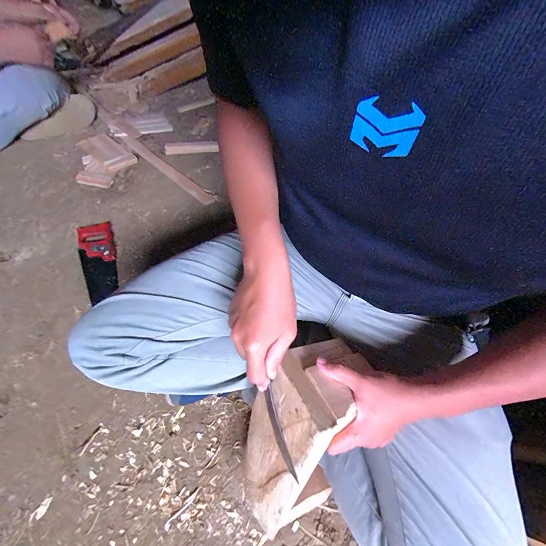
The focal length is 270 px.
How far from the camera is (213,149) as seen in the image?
95.5cm

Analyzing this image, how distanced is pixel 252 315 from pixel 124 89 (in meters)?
1.201

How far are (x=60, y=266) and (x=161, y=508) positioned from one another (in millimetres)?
622

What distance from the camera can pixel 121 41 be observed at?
1062 mm

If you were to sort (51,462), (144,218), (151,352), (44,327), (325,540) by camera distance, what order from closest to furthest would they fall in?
(151,352)
(325,540)
(51,462)
(44,327)
(144,218)

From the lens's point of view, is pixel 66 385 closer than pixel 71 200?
Yes

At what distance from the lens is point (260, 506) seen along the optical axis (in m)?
0.401

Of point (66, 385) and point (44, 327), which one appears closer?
point (66, 385)

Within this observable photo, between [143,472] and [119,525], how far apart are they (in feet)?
0.253

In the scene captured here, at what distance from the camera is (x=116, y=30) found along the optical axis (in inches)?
42.25

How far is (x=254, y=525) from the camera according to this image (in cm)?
46.8

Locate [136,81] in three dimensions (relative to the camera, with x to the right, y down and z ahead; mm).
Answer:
(-534, -744, 1056)

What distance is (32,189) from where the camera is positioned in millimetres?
864

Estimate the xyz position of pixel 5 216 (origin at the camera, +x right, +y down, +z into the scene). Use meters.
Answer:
(-0.795, -0.166, 0.804)

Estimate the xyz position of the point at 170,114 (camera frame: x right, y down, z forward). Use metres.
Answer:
(-0.390, -0.602, 1.027)

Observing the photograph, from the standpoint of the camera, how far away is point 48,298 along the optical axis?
2.219 ft

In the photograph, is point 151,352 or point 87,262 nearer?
point 151,352

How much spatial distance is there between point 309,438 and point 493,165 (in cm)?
36.7

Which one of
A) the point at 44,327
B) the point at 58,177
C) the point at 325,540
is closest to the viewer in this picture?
the point at 325,540

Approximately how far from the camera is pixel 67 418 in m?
0.551

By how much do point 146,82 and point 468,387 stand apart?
1.356 m

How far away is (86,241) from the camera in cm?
74.7

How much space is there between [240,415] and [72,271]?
0.580 metres
